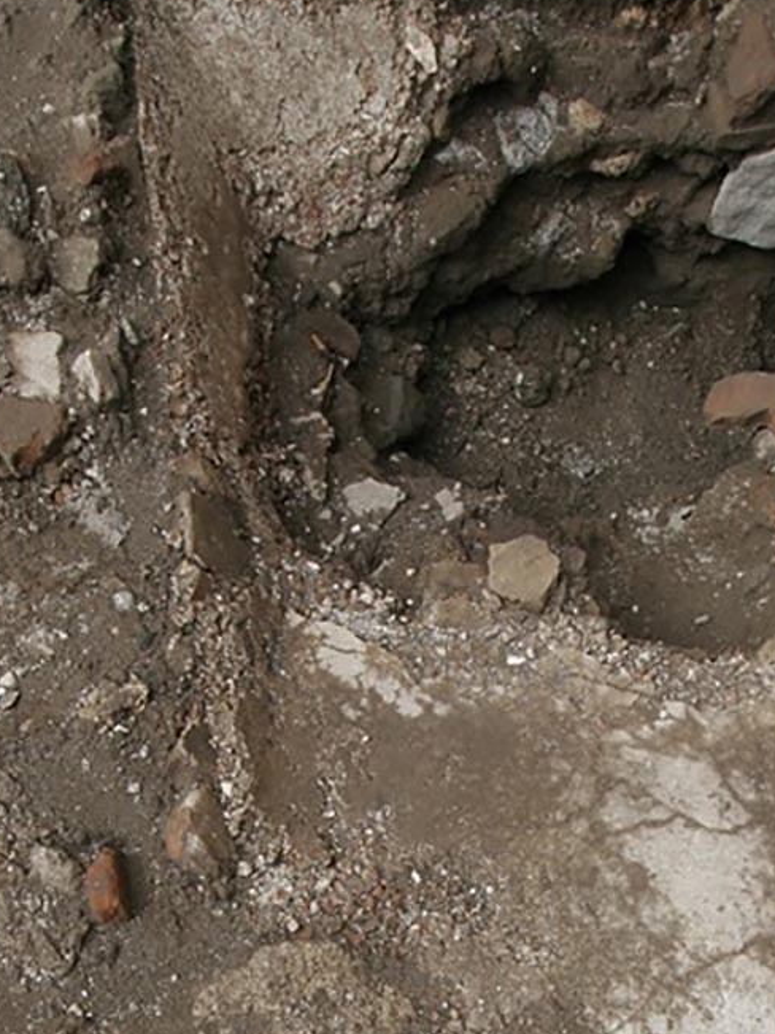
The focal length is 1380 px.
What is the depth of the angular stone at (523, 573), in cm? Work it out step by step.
Edges: (529, 534), (529, 611)
Real span ≈ 17.4 cm
Span in the image = 611 - 534 = 77 px
Depth = focal length × real span / span in the image = 1380 × 17.4 / 77 = 311.8 cm
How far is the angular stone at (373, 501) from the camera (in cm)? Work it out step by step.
Edges: (342, 497), (405, 497)
Real span ≈ 15.0 cm
Span in the image = 405 - 342 = 63 px
Depth = focal length × real span / span in the image = 1380 × 15.0 / 63 = 328.6 cm
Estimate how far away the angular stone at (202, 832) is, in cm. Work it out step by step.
Edges: (198, 784), (198, 876)
Real span ≈ 17.5 cm
Span in the image = 876 - 784 = 92 px
Depth = focal length × real span / span in the image = 1380 × 17.5 / 92 = 262.5 cm
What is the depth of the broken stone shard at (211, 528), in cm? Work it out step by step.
Edges: (195, 488), (226, 578)
Real span ≈ 20.2 cm
Span in the image = √((226 - 195)² + (578 - 488)²) = 95 px
Depth = focal length × real span / span in the image = 1380 × 20.2 / 95 = 293.4 cm
